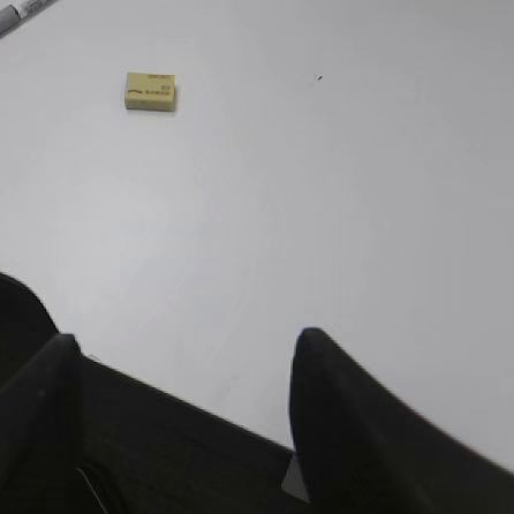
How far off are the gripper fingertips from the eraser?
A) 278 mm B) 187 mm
A)
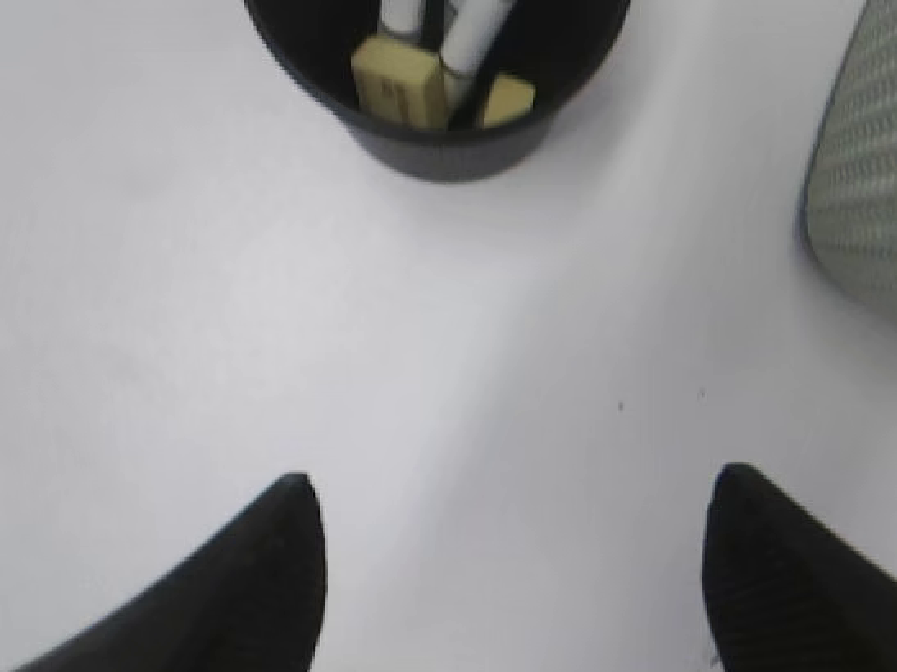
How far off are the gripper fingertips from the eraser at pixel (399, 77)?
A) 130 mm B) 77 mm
A)
